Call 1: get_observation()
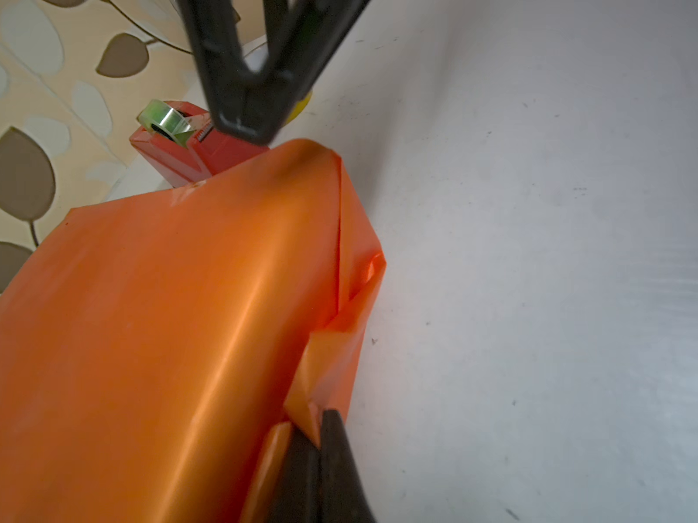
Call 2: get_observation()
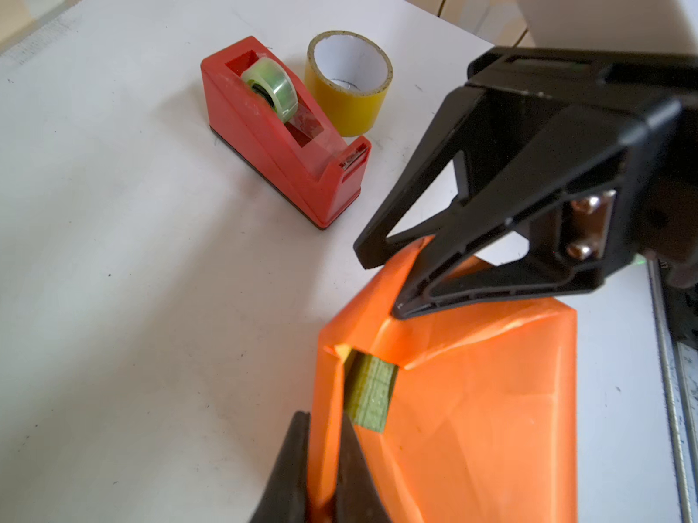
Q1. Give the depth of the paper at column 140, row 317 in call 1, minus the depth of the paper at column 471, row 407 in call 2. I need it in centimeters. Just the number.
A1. -3.2

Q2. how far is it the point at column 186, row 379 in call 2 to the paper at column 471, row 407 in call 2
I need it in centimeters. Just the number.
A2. 18.1

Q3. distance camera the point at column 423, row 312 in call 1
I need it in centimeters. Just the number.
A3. 14.8

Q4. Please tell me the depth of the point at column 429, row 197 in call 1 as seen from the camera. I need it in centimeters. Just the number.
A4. 18.4

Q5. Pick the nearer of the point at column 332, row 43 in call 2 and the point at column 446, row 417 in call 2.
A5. point at column 446, row 417 in call 2

